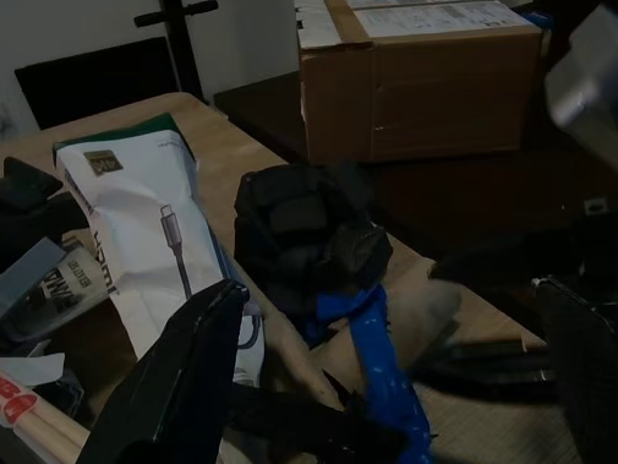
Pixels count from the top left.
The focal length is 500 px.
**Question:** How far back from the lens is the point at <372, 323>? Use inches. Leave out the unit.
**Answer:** 9.1

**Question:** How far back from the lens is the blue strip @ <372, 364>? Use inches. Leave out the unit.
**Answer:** 8.2

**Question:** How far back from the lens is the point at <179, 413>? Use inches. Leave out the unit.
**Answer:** 2.8

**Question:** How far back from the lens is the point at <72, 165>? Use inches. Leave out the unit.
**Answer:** 9.4

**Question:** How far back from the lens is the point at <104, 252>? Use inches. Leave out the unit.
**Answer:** 9.2

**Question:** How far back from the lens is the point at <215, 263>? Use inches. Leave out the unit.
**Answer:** 9.2

